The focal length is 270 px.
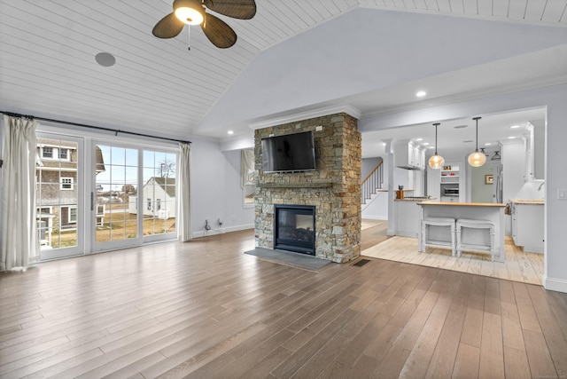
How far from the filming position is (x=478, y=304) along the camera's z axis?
9.50ft

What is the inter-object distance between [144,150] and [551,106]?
276 inches

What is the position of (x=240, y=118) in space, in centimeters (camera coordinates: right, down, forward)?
(-84, -139, 527)

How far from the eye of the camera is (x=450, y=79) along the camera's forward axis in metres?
3.29

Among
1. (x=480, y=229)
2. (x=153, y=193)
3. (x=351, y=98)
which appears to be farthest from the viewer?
(x=153, y=193)

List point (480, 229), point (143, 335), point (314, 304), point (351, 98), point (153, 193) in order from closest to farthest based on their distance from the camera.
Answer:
point (143, 335) → point (314, 304) → point (351, 98) → point (480, 229) → point (153, 193)

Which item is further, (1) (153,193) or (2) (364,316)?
(1) (153,193)

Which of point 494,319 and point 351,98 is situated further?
point 351,98

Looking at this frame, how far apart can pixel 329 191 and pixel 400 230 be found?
3437 mm

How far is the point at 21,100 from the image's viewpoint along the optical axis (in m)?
4.24

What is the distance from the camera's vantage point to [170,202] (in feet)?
21.4

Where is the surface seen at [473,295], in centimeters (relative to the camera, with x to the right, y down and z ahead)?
(224, 124, 316)

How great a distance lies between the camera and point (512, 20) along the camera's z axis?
9.09ft

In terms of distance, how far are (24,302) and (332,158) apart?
14.5 feet

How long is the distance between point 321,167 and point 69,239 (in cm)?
481

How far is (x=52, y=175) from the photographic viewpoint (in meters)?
4.81

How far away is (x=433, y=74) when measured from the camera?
3.19m

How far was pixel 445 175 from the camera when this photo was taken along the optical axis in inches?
436

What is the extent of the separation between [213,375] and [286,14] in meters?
4.37

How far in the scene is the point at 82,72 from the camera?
4105mm

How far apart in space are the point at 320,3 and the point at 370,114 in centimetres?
190

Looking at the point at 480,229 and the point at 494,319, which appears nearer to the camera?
the point at 494,319

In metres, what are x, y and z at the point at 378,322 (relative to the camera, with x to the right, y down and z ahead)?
(0.89, 1.24, 2.51)
